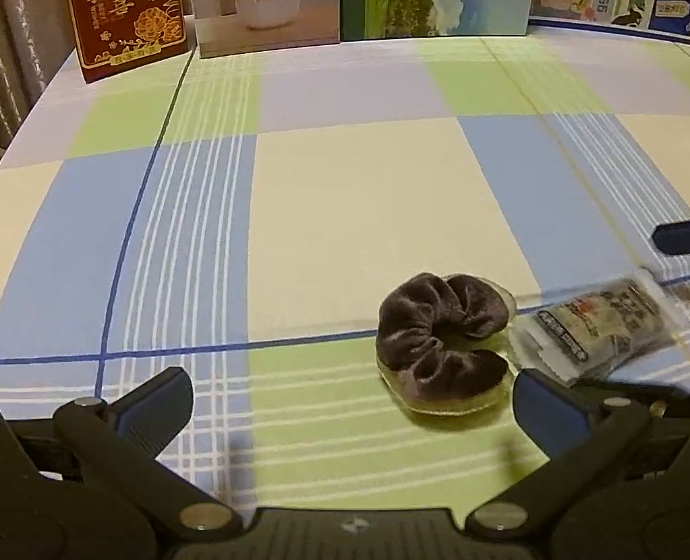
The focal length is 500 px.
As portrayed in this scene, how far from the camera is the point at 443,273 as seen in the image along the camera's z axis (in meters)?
0.252

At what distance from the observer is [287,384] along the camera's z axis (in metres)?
0.211

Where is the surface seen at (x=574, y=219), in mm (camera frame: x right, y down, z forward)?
(137, -35, 279)

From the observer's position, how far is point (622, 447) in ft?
0.246

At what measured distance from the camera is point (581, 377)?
0.647 feet

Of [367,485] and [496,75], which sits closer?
[367,485]

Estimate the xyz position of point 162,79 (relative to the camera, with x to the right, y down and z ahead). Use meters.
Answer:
(-0.160, -0.173, 0.395)

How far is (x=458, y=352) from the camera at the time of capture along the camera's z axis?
19.0 centimetres

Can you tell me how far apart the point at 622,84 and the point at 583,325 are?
327mm

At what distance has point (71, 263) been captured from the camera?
0.257 meters

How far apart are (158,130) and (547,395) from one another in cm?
32.4

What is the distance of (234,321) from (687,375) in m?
0.225

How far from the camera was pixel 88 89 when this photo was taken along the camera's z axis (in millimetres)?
391

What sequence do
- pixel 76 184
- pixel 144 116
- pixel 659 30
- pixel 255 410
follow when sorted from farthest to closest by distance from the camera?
pixel 659 30 > pixel 144 116 > pixel 76 184 > pixel 255 410

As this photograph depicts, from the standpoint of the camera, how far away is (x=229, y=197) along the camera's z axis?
292mm

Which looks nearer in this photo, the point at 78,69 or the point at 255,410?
the point at 255,410

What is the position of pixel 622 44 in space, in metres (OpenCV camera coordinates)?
(0.323, -0.269, 0.473)

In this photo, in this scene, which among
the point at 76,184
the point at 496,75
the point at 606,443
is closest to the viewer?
the point at 606,443

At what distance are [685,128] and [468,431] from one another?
1.157ft

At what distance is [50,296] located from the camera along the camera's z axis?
0.240 meters

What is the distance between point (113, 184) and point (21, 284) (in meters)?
0.093

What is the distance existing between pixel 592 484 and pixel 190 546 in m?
0.059

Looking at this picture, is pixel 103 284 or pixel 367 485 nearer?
pixel 367 485
